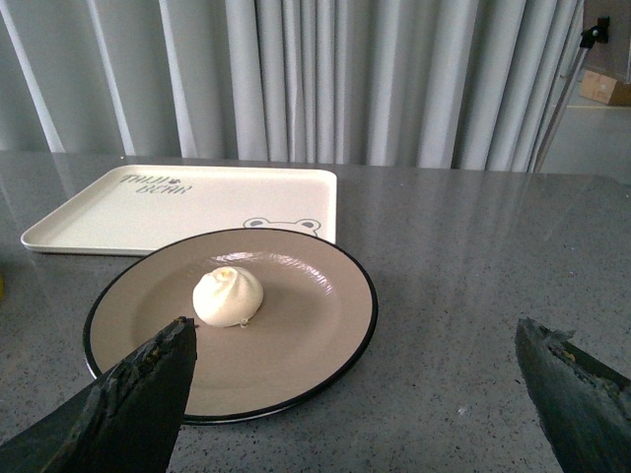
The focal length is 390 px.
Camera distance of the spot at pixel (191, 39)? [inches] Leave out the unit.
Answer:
24.6
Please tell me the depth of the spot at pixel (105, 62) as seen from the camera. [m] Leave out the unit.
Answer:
0.649
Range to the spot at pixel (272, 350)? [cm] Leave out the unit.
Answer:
29.7
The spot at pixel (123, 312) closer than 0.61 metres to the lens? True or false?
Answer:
true
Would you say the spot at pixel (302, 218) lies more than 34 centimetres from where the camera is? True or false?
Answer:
true
